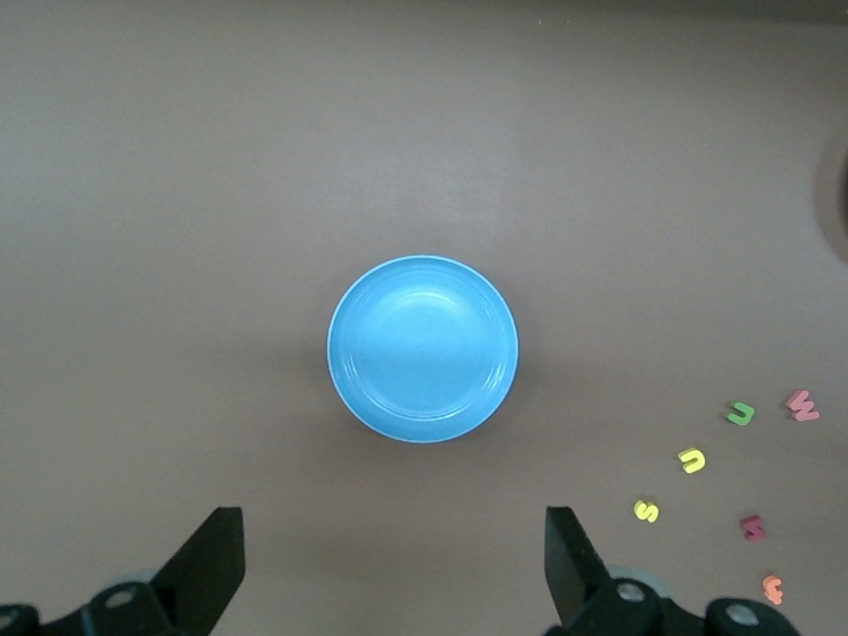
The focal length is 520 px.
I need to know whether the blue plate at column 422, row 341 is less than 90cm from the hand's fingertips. yes
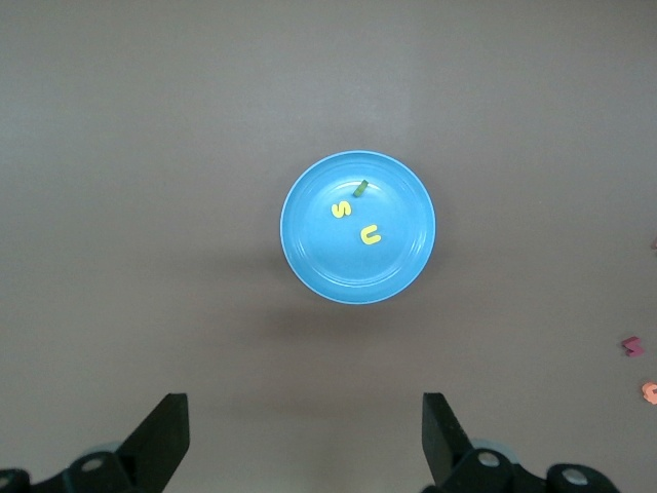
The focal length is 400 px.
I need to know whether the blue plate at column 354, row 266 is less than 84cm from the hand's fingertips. yes
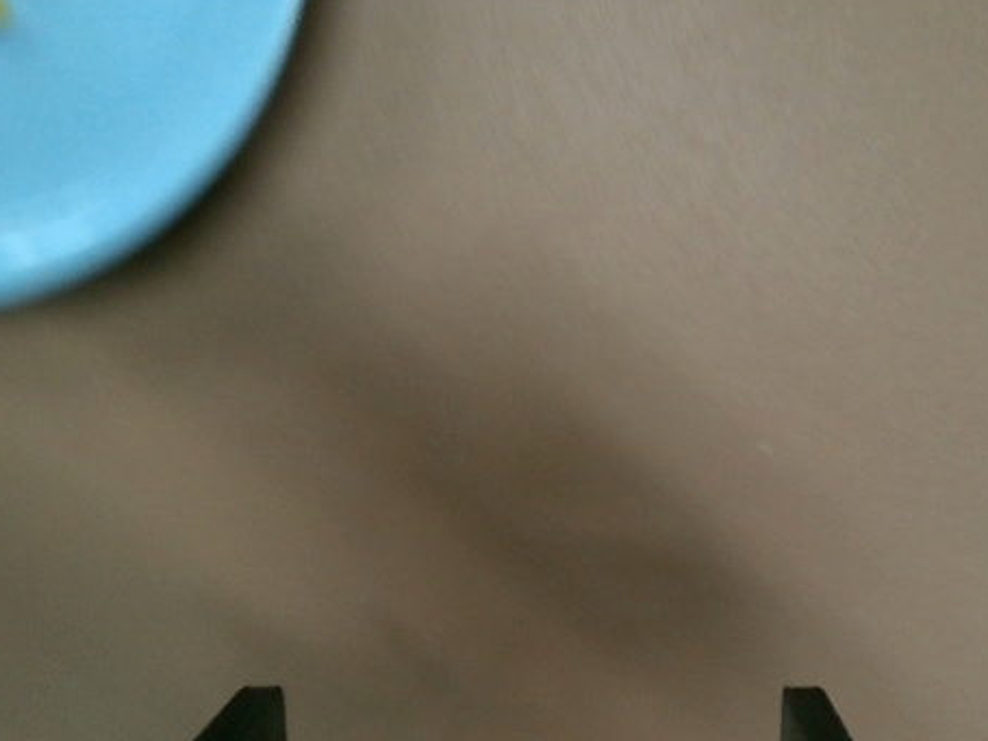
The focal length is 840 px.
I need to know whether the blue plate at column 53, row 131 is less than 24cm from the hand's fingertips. yes
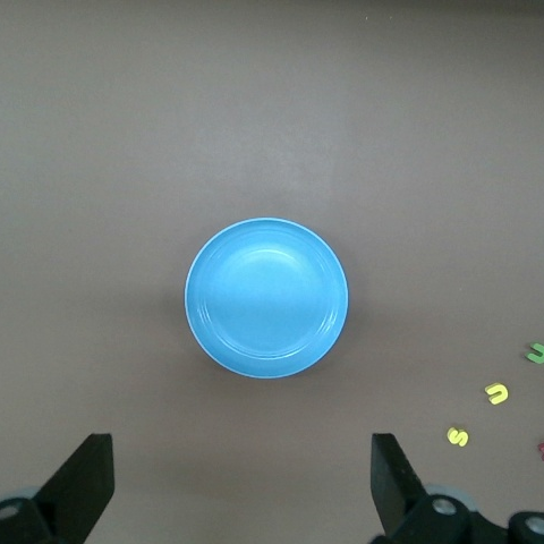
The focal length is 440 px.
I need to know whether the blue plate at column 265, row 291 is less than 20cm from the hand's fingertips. no
